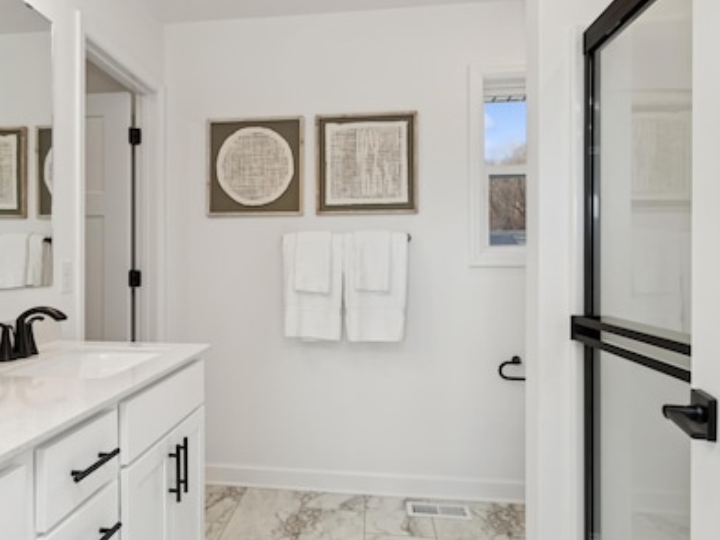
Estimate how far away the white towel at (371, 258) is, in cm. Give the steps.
Opposite edges: (371, 231), (371, 292)
Real size ≈ 29.9 cm
Apparent size = 292 − 231 = 61 px
Focal length ≈ 530 px
Distance = focal length × real size ÷ apparent size = 530 × 29.9 ÷ 61 = 259.8 cm
